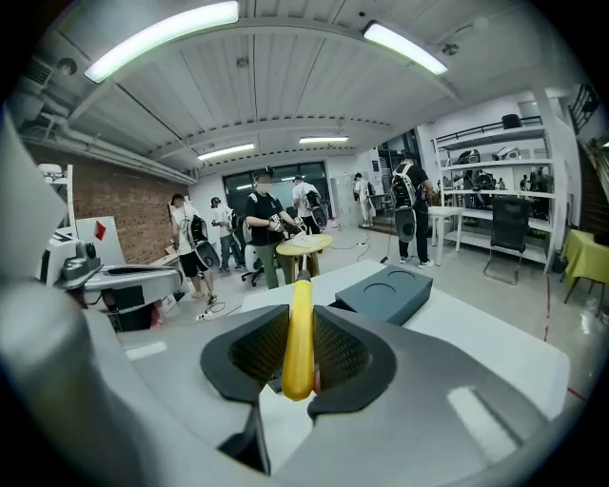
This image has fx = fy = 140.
**Question:** Determine whether the spot at (314, 180) is located at a distance greater than 3 m from the camera. Answer yes or no.
**Answer:** yes

**Question:** i need the depth for the round wooden table near (305, 244)
A rough figure will do.
**Answer:** 1.3 m

**Question:** How far does the round wooden table near (305, 244) sit from the teal cabinet near (386, 293)? A rough figure will do.
**Answer:** 1.0 m

